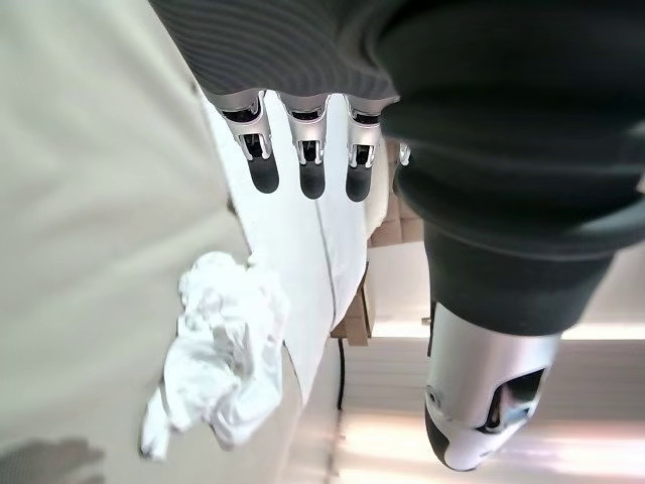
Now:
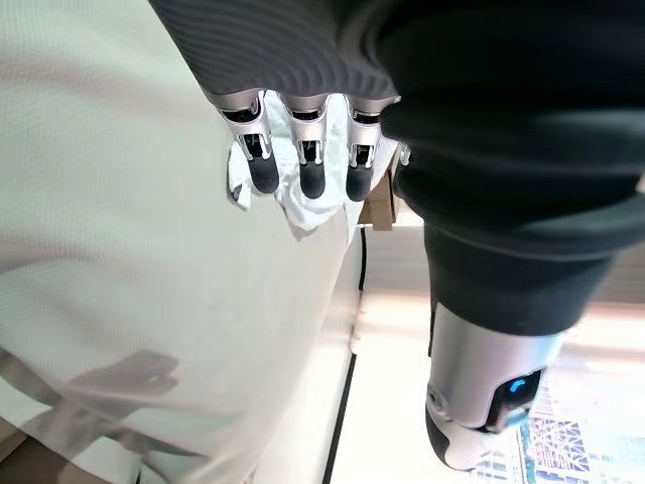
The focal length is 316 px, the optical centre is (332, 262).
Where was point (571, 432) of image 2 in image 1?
out of view
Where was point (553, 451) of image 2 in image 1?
out of view
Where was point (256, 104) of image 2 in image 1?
on the gripper
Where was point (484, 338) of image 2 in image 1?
on the gripper
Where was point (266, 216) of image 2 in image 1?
[193, 440]
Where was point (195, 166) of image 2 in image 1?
[102, 435]
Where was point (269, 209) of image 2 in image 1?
[198, 430]
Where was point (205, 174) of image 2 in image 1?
[114, 437]
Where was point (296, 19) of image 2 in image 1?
on the gripper
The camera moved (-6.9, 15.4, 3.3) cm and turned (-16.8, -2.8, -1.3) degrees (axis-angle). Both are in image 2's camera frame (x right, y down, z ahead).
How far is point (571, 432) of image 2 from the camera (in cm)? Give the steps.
In image 1: out of view, so can't triangulate
Depth by eye ≈ 161.3 cm
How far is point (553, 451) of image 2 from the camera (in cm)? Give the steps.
In image 1: out of view, so can't triangulate
Depth by eye ≈ 158.6 cm
